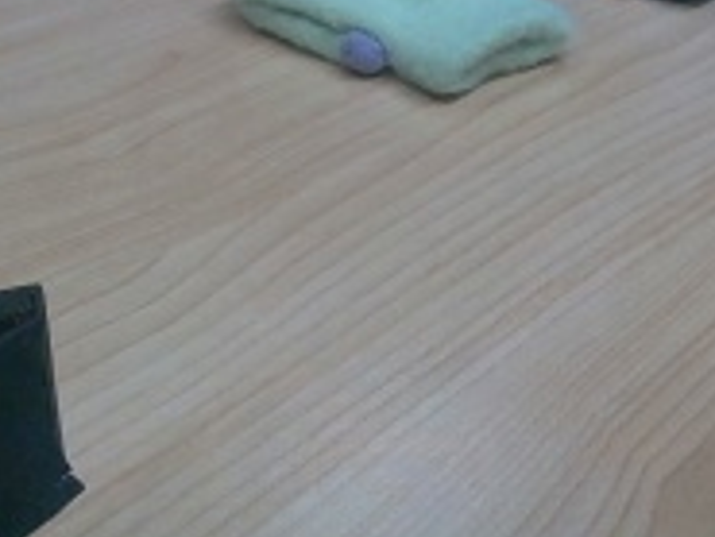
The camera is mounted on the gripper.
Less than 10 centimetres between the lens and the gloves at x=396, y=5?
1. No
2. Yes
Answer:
1
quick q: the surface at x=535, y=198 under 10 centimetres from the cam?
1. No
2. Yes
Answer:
1
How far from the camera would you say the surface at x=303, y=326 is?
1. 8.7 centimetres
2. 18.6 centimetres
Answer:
2
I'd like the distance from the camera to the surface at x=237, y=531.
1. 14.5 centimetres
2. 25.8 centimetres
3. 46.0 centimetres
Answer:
1
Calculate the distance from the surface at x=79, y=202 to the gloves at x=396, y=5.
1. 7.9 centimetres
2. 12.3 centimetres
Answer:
2
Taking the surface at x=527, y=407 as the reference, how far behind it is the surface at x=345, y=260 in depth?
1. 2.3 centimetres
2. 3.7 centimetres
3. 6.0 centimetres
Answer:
2
